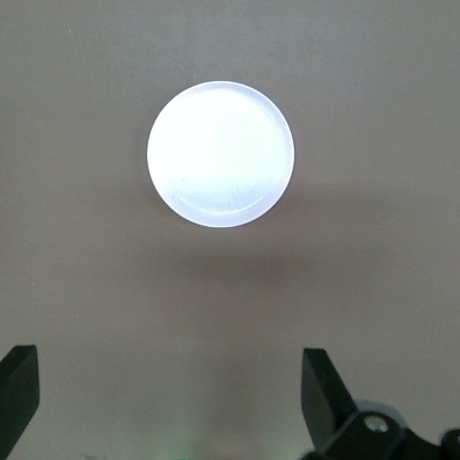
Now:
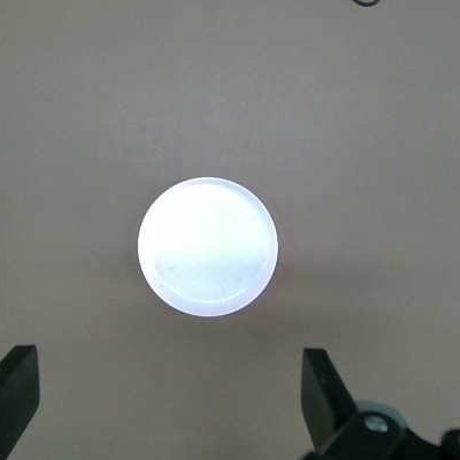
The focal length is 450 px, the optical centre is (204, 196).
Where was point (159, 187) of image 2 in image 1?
[168, 92]
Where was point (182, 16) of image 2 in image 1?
out of view
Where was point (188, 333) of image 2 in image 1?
[200, 244]
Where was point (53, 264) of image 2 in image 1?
[61, 176]
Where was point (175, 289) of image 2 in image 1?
[187, 200]
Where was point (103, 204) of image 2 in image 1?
[110, 112]
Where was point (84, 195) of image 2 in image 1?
[89, 102]
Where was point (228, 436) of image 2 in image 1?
[240, 342]
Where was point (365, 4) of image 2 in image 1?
out of view
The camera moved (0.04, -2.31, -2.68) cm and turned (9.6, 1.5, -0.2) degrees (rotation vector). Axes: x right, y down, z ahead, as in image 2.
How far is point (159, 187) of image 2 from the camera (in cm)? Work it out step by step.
Same point in image 1: (168, 92)
Lens distortion: small
Without the rotation = (168, 92) rotated by (-9.6, -1.5, 0.2) degrees = (157, 169)
Shift in y = 169 - 187 = -18 px
Pixels from centre = 169 - 196 = -27 px
Depth = (focal length · move down - pixels from centre · move ahead) / shift = (450 · (-2.31) - (-27) · (-2.68)) / (-18) = (-1039.5 - 72.36) / (-18) = -1111.86 / (-18) = 61.8 cm
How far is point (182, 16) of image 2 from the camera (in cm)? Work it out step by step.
Same point in image 1: out of view, so can't triangulate
Estimated depth ≈ 61.0 cm
